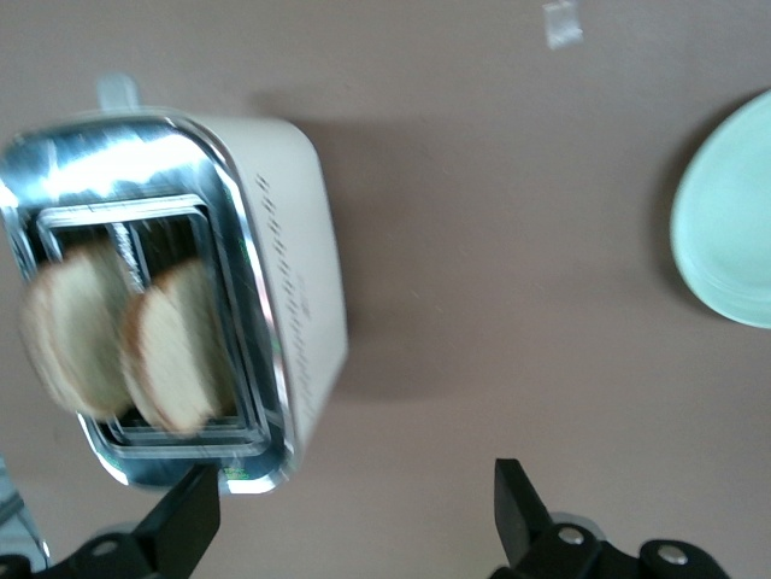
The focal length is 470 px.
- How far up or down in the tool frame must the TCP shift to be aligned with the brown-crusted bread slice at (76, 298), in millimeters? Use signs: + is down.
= -51
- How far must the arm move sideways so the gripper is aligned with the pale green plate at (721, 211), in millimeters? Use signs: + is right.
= +283
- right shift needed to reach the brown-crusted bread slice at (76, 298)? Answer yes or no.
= no
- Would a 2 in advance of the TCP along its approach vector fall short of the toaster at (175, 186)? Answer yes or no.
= yes
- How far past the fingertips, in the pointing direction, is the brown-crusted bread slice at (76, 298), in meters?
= 0.102
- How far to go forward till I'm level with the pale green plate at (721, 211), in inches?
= 8.9
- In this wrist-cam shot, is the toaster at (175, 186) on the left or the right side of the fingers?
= left
